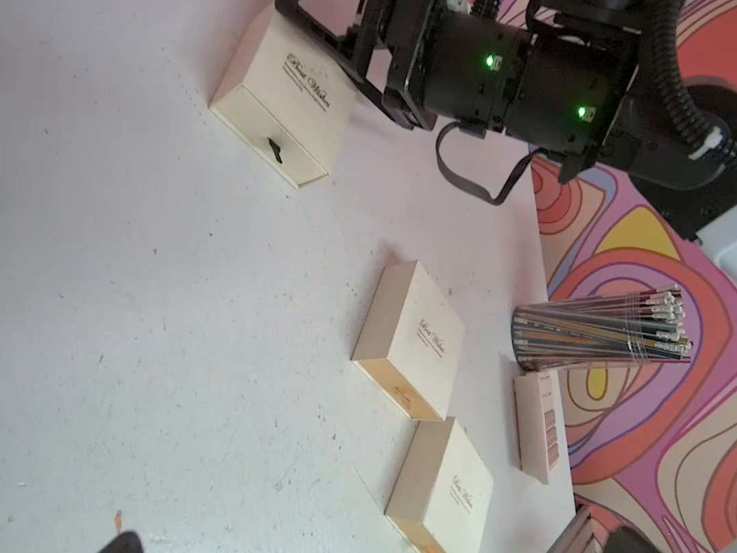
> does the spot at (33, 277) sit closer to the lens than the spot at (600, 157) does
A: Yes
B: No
A
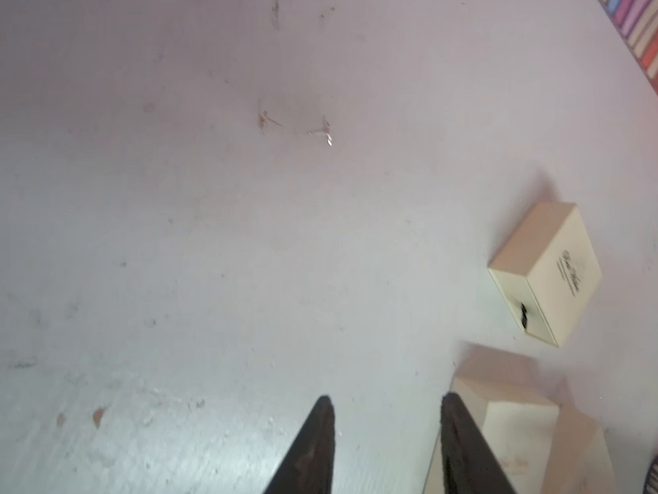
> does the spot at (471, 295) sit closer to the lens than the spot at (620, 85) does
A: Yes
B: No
A
